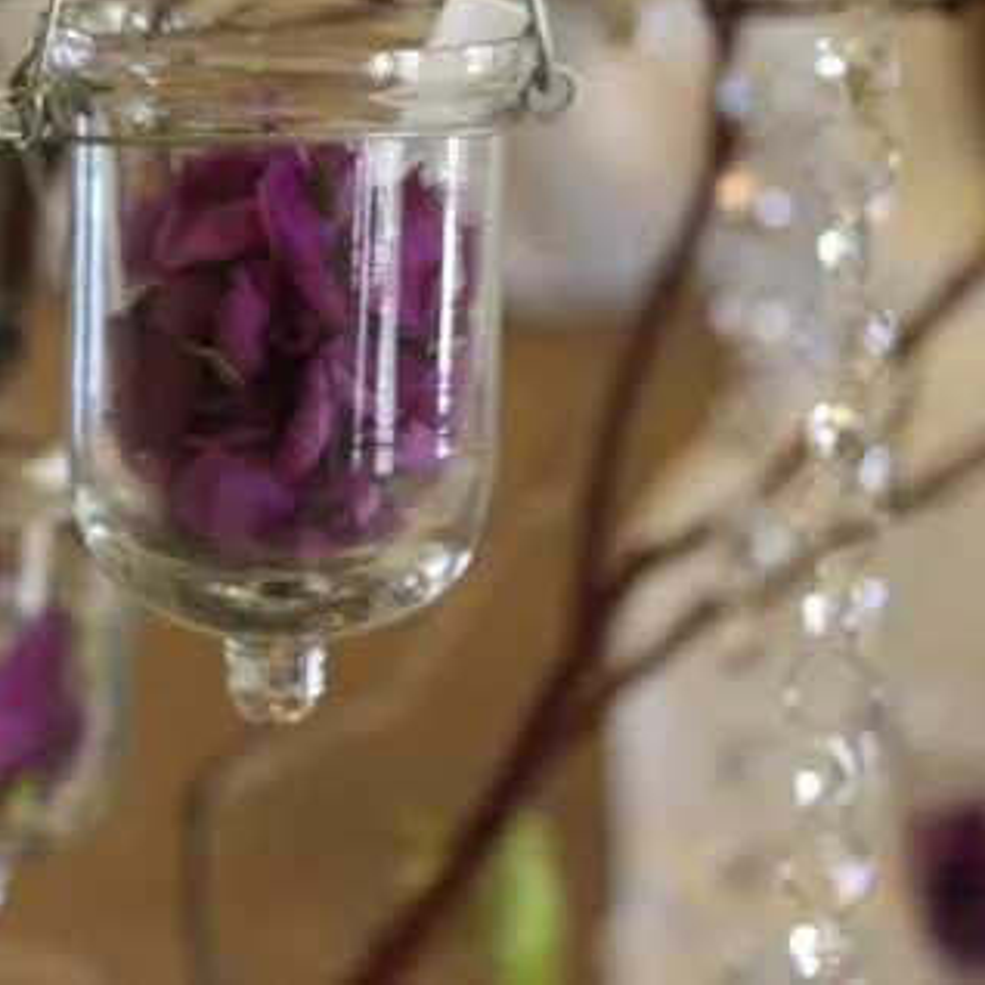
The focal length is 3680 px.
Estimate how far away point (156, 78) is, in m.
0.517
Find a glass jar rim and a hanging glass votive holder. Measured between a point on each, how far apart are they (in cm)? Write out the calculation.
Glass jar rim: pixel (283, 66), depth ≈ 52.7 cm
Hanging glass votive holder: pixel (280, 261), depth ≈ 50.6 cm
Offset across the image ≈ 2.7 cm
Depth offset = 52.7 − 50.6 = 2.1 cm
Distance = √(offset across the image² + depth offset²) = √(2.7² + 2.1²) = 3.4 cm
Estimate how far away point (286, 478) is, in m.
0.511
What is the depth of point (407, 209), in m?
0.515
